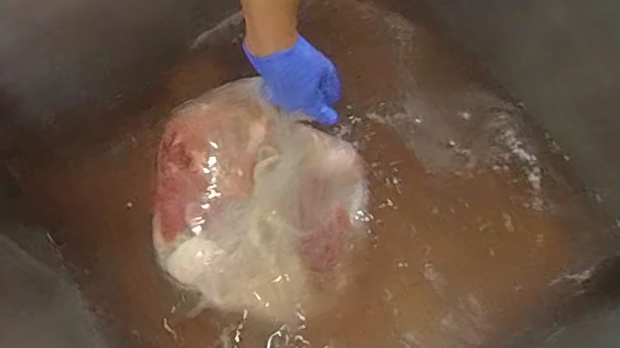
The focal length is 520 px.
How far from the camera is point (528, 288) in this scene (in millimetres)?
652

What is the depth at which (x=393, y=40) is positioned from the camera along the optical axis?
75.7 centimetres

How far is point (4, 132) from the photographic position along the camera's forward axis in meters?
0.677

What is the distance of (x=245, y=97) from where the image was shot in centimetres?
66.3

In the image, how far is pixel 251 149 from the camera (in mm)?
668

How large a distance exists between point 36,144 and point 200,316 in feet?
1.048

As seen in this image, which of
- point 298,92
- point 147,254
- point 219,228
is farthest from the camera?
point 147,254

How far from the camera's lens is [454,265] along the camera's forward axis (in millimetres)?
671

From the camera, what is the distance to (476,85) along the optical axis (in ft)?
2.382

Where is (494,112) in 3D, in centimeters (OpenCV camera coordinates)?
(25.6, -8.5, 71.9)

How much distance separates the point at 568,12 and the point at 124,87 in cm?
57.9

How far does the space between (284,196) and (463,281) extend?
0.253 m

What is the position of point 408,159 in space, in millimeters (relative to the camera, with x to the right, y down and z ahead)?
(136, -19, 719)

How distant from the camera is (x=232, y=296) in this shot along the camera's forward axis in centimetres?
64.4

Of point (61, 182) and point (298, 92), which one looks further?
point (61, 182)

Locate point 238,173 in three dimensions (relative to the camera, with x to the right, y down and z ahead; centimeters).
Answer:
(-9.1, -0.1, 65.9)

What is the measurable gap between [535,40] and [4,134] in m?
0.676

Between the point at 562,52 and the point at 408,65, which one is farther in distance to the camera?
the point at 408,65

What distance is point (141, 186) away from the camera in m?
0.740

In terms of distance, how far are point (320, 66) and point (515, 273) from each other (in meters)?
0.363

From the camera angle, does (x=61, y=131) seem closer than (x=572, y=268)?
No

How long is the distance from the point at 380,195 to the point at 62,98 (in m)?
0.460

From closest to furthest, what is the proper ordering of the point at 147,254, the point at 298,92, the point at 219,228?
the point at 298,92 < the point at 219,228 < the point at 147,254
